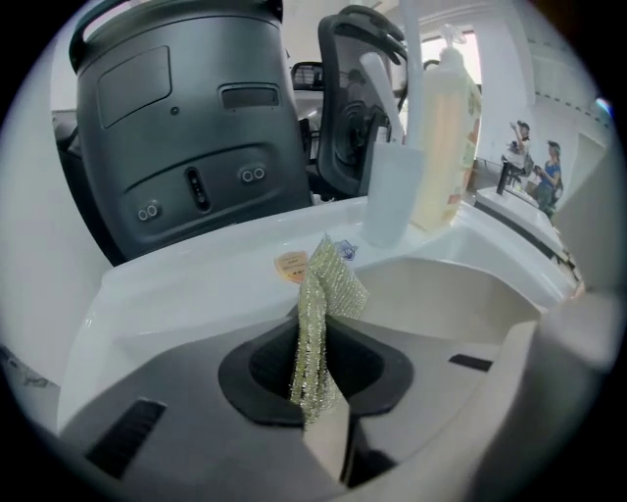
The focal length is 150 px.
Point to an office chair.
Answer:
[353, 98]

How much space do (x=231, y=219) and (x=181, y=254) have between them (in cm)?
16.4

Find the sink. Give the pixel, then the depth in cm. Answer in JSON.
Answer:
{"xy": [186, 289], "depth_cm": 12.7}

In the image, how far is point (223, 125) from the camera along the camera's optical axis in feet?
0.649

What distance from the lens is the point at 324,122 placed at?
1.323ft

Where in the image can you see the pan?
[461,293]

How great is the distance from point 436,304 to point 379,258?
97 mm

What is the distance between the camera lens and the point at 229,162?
0.240 meters

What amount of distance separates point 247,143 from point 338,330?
0.328m

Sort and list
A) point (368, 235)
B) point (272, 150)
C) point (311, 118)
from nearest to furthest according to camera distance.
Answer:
1. point (368, 235)
2. point (272, 150)
3. point (311, 118)

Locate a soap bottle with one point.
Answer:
(445, 146)

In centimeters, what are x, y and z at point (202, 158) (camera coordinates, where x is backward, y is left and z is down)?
(-20.8, 19.8, -16.1)

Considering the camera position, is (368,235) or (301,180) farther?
(301,180)

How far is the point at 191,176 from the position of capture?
21.3 centimetres

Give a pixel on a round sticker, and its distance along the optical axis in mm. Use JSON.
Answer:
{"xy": [290, 265], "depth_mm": 157}

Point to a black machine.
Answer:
(186, 128)

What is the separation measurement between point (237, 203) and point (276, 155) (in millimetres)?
133

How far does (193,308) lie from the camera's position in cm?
11.7

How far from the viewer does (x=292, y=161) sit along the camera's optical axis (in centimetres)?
31.7

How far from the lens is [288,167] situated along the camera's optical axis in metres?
0.318

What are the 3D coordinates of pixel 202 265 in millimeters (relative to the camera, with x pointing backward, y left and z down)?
(-146, 125, 21)

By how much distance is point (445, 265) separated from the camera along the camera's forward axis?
13.9cm

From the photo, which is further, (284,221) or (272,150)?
(272,150)
